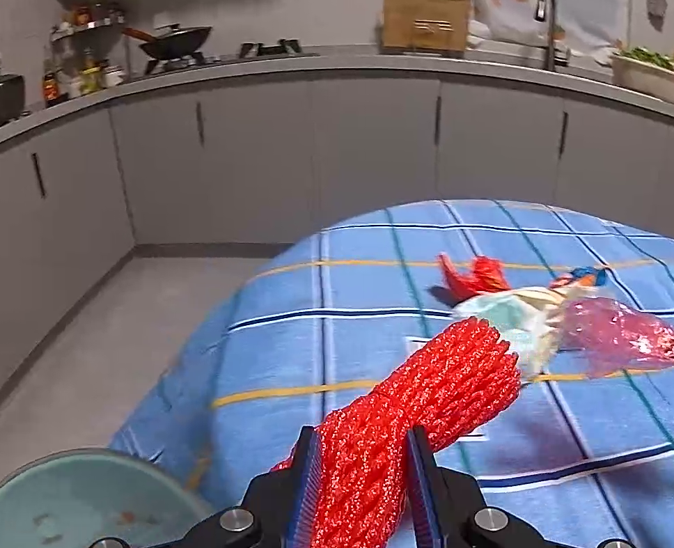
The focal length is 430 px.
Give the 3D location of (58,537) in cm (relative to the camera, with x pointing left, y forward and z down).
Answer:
(22.6, 23.8, 19.5)

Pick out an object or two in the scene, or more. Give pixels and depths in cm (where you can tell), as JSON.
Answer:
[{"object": "red foam net sleeve", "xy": [430, 392]}, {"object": "pale green trash bin", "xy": [33, 545], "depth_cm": 21.9}]

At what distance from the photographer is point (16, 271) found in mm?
1071

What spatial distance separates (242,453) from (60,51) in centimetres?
226.1

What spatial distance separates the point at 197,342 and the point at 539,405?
0.292m

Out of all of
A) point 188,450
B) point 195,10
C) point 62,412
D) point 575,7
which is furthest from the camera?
point 195,10

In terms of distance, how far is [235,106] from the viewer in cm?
140.3

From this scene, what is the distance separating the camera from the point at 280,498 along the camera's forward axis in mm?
81

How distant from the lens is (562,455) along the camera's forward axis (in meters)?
0.213

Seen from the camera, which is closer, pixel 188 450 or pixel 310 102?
pixel 188 450

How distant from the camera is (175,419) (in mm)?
351

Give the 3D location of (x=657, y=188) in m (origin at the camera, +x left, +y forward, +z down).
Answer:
(-1.175, 1.255, -0.367)

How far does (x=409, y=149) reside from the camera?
1.391 meters

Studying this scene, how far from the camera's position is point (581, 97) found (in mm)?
1179

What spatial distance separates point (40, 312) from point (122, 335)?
12.29 inches

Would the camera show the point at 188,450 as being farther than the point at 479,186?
No

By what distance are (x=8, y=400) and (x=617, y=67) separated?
244.1 cm

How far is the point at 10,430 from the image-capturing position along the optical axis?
3.094 ft
